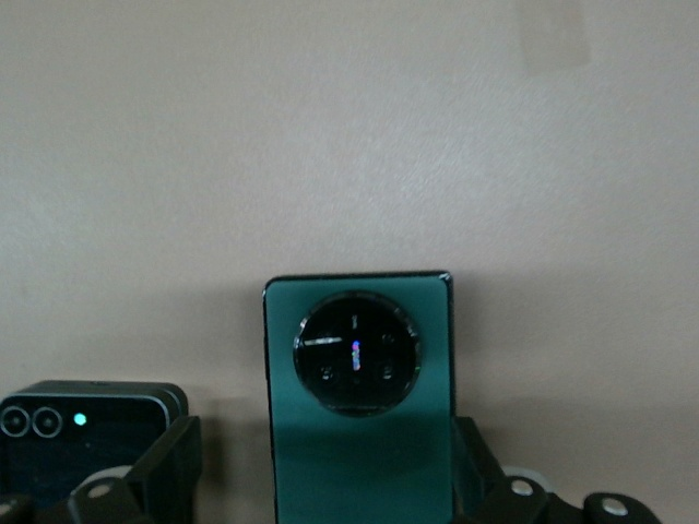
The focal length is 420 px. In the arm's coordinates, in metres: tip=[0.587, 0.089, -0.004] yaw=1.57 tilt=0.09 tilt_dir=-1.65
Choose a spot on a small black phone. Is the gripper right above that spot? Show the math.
Small black phone: pixel (93, 428)
Where the gripper would land: (326, 426)
Gap right in the picture ≈ -0.087 m
Gap up in the picture ≈ 0.002 m
Picture right, in the arm's axes = (cos(yaw), sin(yaw)) = (cos(1.57), sin(1.57)) = (0.001, 1.000)
Picture up, in the arm's axes = (-sin(yaw), cos(yaw)) = (-1.000, 0.001)
Move = gap right × picture right + gap up × picture up = -0.087 × (0.001, 1.000) + 0.002 × (-1.000, 0.001) = (-0.002, -0.087) m
Target = tip + move = (0.587, 0.089) + (-0.002, -0.087) = (0.585, 0.002) m
Distance to move = √((-0.002)² + (-0.087)²) = 0.087 m
Lined up (within 0.02 m)? 0.087 ≥ 0.02, so no
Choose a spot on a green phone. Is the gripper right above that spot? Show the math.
Green phone: pixel (360, 437)
Where the gripper would land: (326, 426)
Gap right in the picture ≈ 0.015 m
Gap up in the picture ≈ 0.004 m
Picture right, in the arm's axes = (cos(yaw), sin(yaw)) = (cos(1.57), sin(1.57)) = (0.001, 1.000)
Picture up, in the arm's axes = (-sin(yaw), cos(yaw)) = (-1.000, 0.001)
Move = gap right × picture right + gap up × picture up = 0.015 × (0.001, 1.000) + 0.004 × (-1.000, 0.001) = (-0.004, 0.015) m
Target = tip + move = (0.587, 0.089) + (-0.004, 0.015) = (0.583, 0.104) m
Distance to move = √((-0.004)² + 0.015²) = 0.016 m
Lined up (within 0.02 m)? 0.016 < 0.02, so yes
